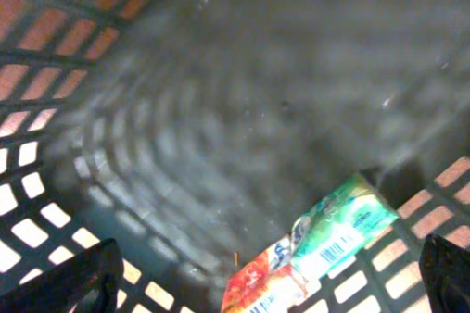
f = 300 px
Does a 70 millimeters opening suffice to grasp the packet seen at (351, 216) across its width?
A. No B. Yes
B
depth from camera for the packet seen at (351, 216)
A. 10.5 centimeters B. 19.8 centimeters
B
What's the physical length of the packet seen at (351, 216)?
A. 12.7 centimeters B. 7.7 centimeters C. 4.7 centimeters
B
